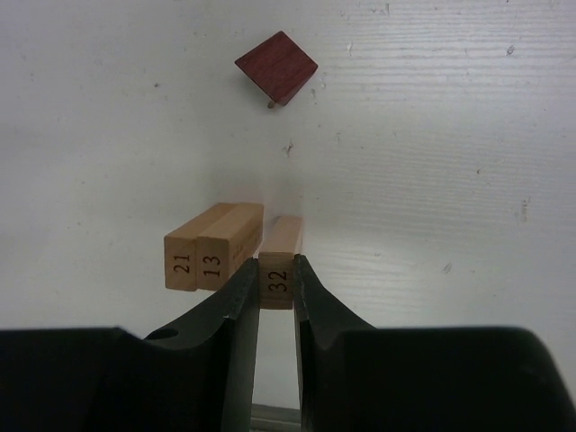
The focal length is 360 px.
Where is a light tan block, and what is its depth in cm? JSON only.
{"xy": [178, 242], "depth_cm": 15.1}
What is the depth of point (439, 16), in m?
0.184
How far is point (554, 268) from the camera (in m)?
0.207
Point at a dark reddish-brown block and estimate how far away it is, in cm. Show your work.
Location: (276, 65)
Opposite edges: (258, 46), (300, 88)
Apparent size = √((300 - 258)² + (88 - 46)²) = 59 px
Real size ≈ 3.0 cm
Distance from the camera = focal length × real size / apparent size = 360 × 3.0 / 59 = 18.3 cm
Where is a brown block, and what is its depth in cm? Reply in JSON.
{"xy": [283, 245], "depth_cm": 15.2}
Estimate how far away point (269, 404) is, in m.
0.256
